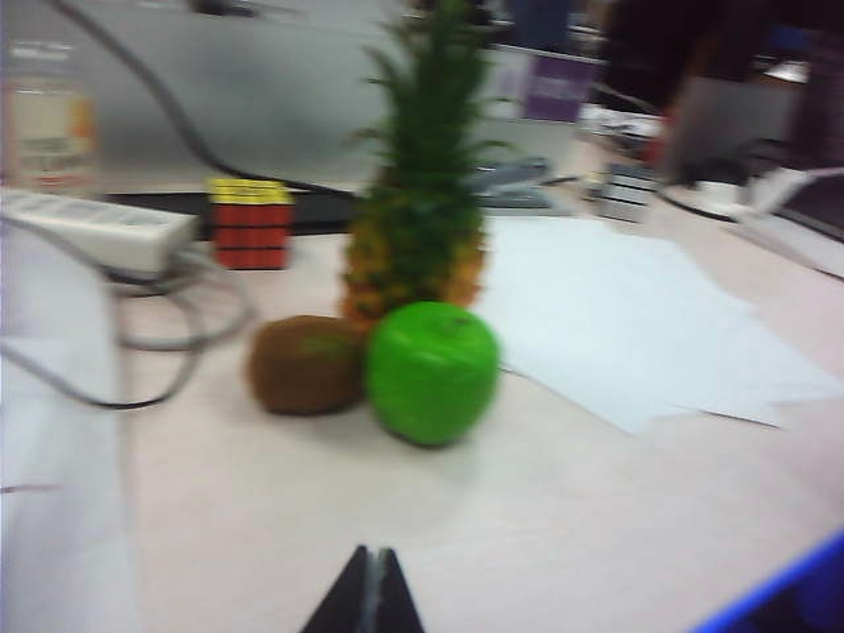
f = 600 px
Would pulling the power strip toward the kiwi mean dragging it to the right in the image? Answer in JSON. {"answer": "yes"}
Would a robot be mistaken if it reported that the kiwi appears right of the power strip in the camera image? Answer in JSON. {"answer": "no"}
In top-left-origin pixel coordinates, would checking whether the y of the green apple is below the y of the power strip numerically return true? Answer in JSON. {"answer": "no"}
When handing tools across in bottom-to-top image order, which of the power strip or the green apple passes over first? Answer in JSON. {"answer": "the green apple"}
